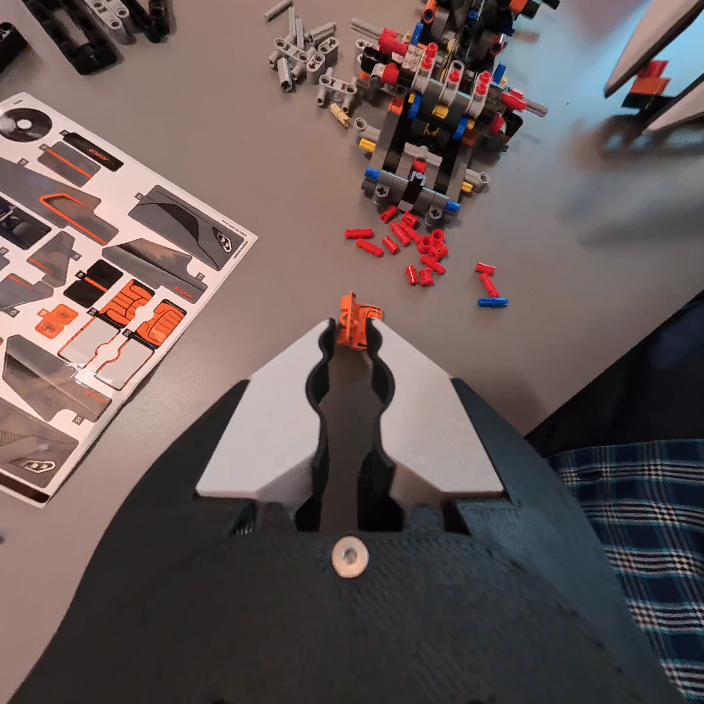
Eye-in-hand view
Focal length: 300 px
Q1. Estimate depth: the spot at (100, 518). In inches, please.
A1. Approx. 5.2 in.

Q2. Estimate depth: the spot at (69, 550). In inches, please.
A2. Approx. 5.0 in.

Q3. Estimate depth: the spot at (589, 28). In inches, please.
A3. Approx. 8.9 in.

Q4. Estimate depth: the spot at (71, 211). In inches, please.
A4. Approx. 6.0 in.

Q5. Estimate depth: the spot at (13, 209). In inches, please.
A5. Approx. 5.8 in.

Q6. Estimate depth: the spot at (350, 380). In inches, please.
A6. Approx. 6.1 in.

